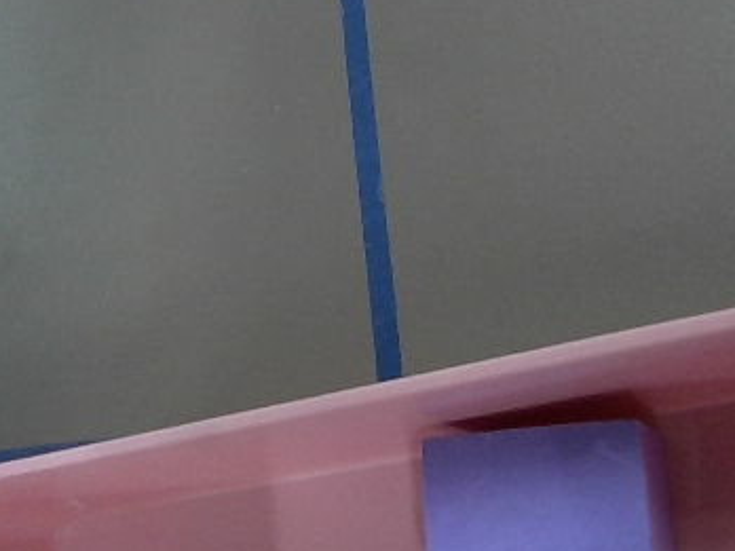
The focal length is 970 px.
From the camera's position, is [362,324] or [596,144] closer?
[596,144]

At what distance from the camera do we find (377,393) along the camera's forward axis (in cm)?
25.1

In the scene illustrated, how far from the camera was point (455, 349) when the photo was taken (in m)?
0.35

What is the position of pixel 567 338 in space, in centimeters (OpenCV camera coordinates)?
(6.8, 2.2, 33.6)

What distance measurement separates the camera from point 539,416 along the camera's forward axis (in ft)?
0.98

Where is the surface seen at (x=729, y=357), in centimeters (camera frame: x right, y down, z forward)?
(9.1, 2.1, 24.8)

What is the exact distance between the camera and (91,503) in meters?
0.36

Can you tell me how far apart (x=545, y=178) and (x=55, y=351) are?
0.22m

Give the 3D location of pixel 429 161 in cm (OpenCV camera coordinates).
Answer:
(2.4, -4.3, 36.8)

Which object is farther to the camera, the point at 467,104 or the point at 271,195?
the point at 271,195

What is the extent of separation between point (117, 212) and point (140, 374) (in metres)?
0.07

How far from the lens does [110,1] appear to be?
44.3 cm

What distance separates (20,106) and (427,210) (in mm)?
213

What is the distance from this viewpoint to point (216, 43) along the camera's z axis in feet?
1.36

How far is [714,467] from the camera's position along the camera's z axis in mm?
307

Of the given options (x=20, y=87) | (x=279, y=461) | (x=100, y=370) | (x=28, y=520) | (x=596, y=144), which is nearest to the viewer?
(x=279, y=461)

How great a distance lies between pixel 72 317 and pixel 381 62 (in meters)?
0.17

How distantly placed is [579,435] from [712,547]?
0.232ft

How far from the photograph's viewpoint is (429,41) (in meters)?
0.38

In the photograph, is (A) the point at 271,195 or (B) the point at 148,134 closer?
(A) the point at 271,195

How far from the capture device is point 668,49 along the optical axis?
34.1 centimetres

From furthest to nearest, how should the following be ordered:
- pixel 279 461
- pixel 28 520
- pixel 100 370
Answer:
pixel 100 370, pixel 28 520, pixel 279 461
